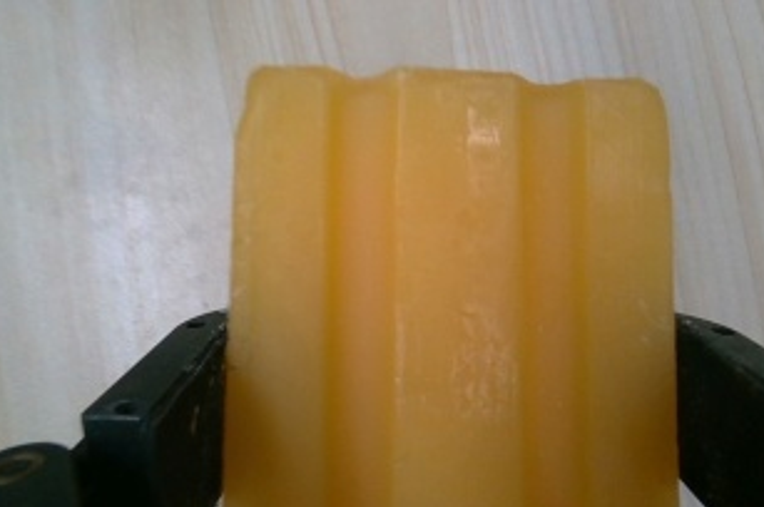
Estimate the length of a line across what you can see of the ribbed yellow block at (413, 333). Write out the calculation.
Real size ≈ 6.3 cm
Endpoints: (232, 333), (670, 333)
Size in pixels = 670 − 232 = 438 px
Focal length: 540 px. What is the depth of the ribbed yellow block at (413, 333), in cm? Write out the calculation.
Depth = focal length × real size ÷ size in pixels = 540 × 6.3 ÷ 438 = 7.8 cm
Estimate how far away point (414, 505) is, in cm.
7.3
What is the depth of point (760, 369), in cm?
7.3
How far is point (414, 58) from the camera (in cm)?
17.4
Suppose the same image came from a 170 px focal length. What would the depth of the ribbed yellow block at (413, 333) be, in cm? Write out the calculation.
Depth = focal length × real size ÷ size in pixels = 170 × 6.3 ÷ 438 = 2.4 cm
